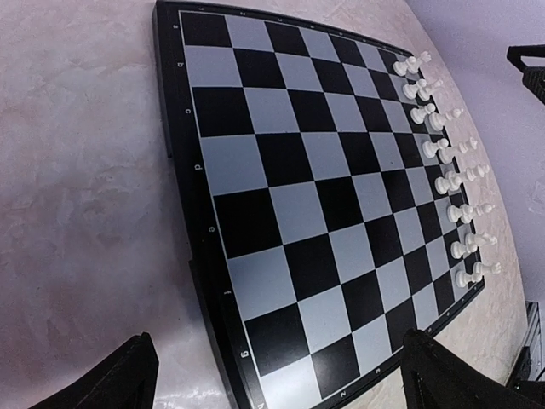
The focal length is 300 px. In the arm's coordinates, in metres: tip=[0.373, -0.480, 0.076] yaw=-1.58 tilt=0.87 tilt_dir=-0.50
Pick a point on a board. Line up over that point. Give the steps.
Board: pixel (322, 234)
Where the gripper would land: (229, 336)
Error right in the image ≈ 0.056 m
Error up in the image ≈ 0.054 m
Image right, in the arm's axes = (cos(yaw), sin(yaw)) = (cos(-1.58), sin(-1.58)) = (-0.009, -1.000)
Image up, in the arm's axes = (-sin(yaw), cos(yaw)) = (1.000, -0.009)
Move = error right × image right + error up × image up = 0.056 × (-0.009, -1.000) + 0.054 × (1.000, -0.009) = (0.053, -0.056) m
New position = tip + move = (0.373, -0.480) + (0.053, -0.056) = (0.426, -0.536) m
Length of the move = √(0.053² + (-0.056)²) = 0.077 m
Lined up before moving (within 0.02 m)? 0.077 ≥ 0.02, so no
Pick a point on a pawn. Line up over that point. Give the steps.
Pawn: pixel (419, 114)
Where the gripper would land: (229, 336)
Error right in the image ≈ 0.172 m
Error up in the image ≈ 0.170 m
Image right, in the arm's axes = (cos(yaw), sin(yaw)) = (cos(-1.58), sin(-1.58)) = (-0.009, -1.000)
Image up, in the arm's axes = (-sin(yaw), cos(yaw)) = (1.000, -0.009)
Move = error right × image right + error up × image up = 0.172 × (-0.009, -1.000) + 0.170 × (1.000, -0.009) = (0.168, -0.174) m
New position = tip + move = (0.373, -0.480) + (0.168, -0.174) = (0.541, -0.654) m
Length of the move = √(0.168² + (-0.174)²) = 0.242 m
Lined up before moving (within 0.02 m)? 0.242 ≥ 0.02, so no
